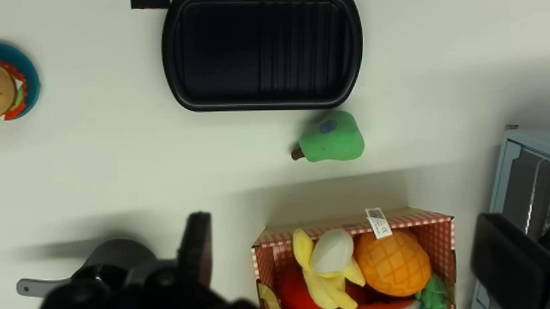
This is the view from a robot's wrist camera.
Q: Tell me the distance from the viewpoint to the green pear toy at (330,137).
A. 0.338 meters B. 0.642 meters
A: B. 0.642 meters
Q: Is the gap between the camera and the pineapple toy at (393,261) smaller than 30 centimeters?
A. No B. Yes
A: A. No
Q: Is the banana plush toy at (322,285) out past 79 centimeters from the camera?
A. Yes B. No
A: B. No
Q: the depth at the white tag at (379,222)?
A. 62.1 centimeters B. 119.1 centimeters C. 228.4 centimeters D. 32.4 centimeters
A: A. 62.1 centimeters
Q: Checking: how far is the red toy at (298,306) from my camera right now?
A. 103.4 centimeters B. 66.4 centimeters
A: B. 66.4 centimeters
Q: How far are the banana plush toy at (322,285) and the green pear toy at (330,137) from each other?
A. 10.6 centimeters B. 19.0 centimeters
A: B. 19.0 centimeters
